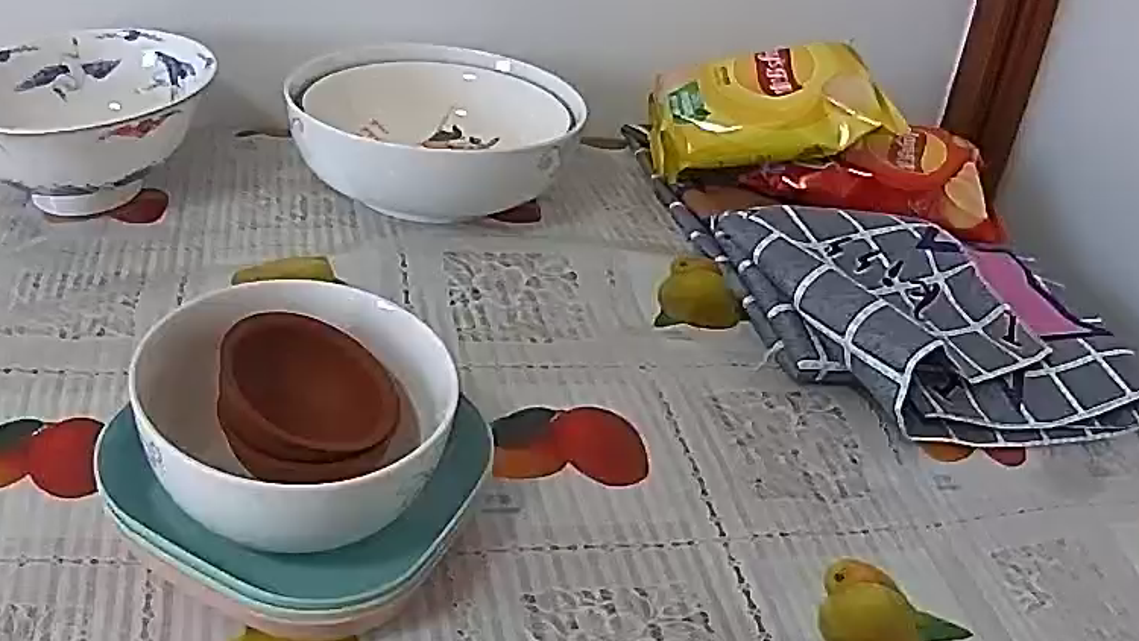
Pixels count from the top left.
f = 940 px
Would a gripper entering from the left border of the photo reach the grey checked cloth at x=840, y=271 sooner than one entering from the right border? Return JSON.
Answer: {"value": "no"}
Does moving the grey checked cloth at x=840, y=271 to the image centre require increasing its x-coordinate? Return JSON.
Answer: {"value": "no"}
